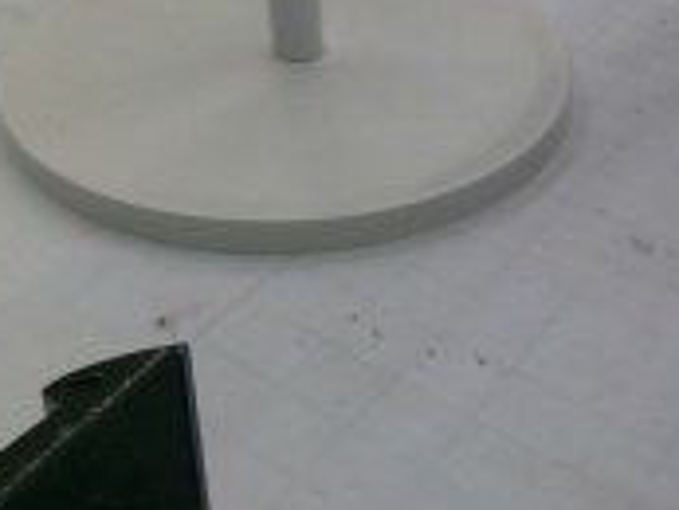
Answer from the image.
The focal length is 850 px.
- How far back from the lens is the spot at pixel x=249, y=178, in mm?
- Roughly 284 millimeters from the viewpoint.
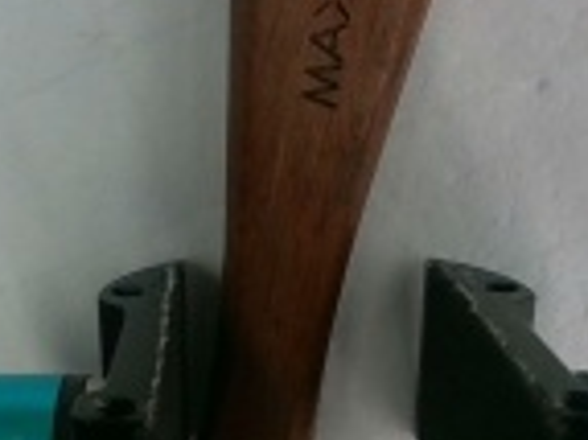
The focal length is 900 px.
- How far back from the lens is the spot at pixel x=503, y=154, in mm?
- Roughly 101 millimeters from the viewpoint.
